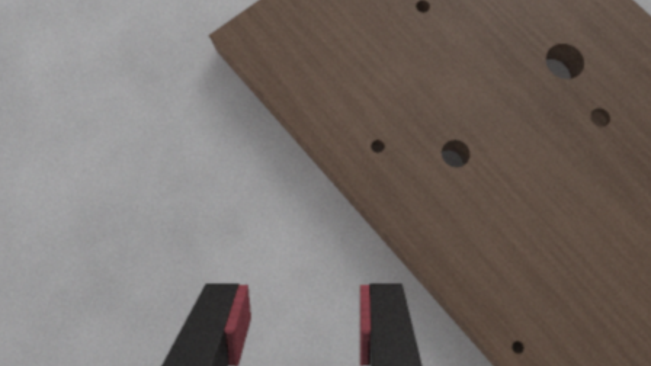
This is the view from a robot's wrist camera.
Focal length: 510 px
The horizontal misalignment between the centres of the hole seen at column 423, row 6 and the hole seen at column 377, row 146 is 6.1 centimeters.
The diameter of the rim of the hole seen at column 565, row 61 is 1.5 centimeters.
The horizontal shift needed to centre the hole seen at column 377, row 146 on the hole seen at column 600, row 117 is 8.5 centimeters.
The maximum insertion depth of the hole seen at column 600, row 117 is 0.3 centimeters.
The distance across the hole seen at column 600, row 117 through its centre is 0.8 centimeters.
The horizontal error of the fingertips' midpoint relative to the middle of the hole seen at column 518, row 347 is 6.7 centimeters.
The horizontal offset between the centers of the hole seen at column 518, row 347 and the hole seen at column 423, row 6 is 13.0 centimeters.
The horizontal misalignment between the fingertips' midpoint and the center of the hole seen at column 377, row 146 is 5.8 centimeters.
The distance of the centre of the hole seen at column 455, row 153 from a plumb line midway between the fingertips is 7.1 centimeters.
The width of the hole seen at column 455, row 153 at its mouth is 1.1 centimeters.
